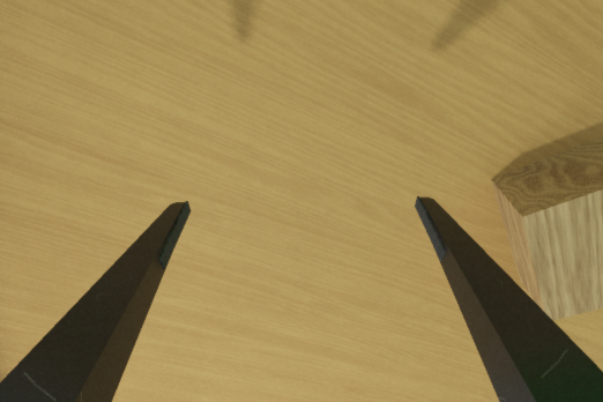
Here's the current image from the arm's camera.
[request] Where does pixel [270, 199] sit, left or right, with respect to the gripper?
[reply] left
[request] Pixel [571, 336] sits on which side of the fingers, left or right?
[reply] right
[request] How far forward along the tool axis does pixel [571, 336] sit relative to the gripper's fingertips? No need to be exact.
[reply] 5 centimetres
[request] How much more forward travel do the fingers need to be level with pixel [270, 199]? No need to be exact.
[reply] 6 centimetres
